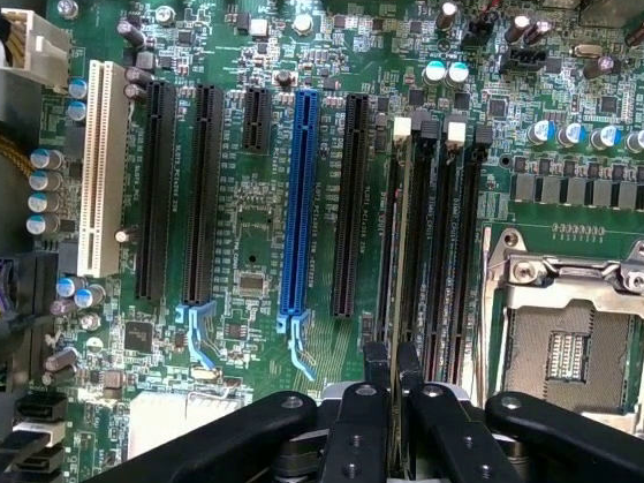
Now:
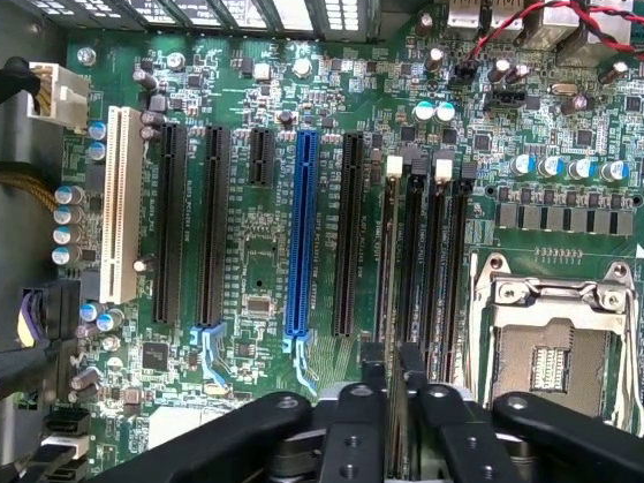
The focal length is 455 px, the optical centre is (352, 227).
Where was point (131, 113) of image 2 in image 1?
[115, 69]
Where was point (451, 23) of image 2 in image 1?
out of view
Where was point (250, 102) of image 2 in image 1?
[246, 60]
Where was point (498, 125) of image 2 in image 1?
[515, 89]
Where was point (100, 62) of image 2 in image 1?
[83, 15]
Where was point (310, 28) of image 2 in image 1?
out of view
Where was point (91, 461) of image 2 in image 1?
[67, 450]
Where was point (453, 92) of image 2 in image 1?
[466, 53]
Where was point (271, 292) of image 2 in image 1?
[265, 268]
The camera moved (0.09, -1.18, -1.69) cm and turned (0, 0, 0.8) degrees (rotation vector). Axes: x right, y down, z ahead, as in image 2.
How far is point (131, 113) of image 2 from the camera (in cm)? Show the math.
Same point in image 1: (115, 69)
Lens distortion: small
Without the rotation = (115, 69) rotated by (0, 0, -0.8) degrees = (113, 72)
Parallax in y = 72 - 113 = -41 px
Pixels from centre = 72 - 227 = -155 px
Depth = (focal length * move down - pixels from centre * move ahead) / parallax = (455 * (-1.18) - (-155) * (-1.69)) / (-41) = (-536.9 - 261.95) / (-41) = -798.85 / (-41) = 19.5 cm
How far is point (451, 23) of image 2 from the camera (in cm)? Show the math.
Same point in image 1: out of view, so can't triangulate
Estimated depth ~ 18.6 cm
